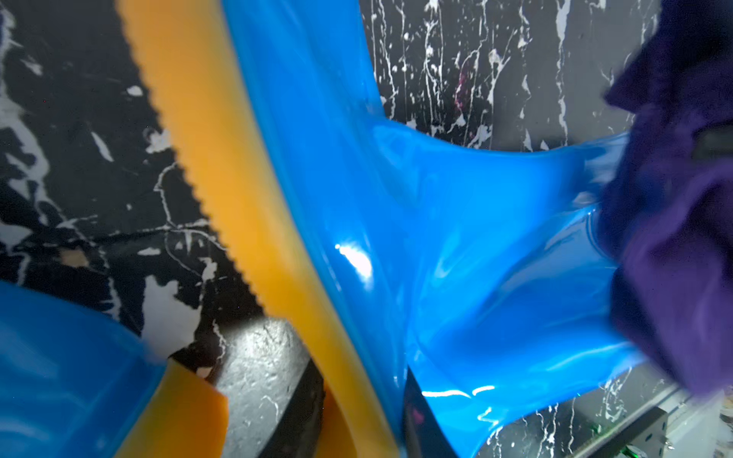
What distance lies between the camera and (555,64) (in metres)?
0.172

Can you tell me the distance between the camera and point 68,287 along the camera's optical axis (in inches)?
3.74

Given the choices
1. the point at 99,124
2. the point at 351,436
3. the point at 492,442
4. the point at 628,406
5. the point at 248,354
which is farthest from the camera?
the point at 628,406

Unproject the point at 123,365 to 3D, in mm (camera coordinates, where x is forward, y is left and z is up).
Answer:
(77, 71, -40)

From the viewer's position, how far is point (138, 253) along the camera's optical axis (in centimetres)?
10.1

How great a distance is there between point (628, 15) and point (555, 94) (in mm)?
98

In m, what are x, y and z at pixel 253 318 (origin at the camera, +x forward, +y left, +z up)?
(0.121, 0.049, -0.041)

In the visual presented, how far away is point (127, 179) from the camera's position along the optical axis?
0.097 metres

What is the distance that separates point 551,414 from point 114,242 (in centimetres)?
33.0

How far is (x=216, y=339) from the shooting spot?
11.6cm

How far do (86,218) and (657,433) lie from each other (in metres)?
0.545

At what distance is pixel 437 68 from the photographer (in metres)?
0.140

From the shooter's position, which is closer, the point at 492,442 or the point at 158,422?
the point at 158,422

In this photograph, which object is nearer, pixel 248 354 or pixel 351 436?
pixel 351 436

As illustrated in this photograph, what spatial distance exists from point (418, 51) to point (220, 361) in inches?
6.84

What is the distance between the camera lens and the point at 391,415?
0.070m

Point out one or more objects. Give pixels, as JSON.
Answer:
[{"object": "mid-table boot", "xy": [456, 238]}]

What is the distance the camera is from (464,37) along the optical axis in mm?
144
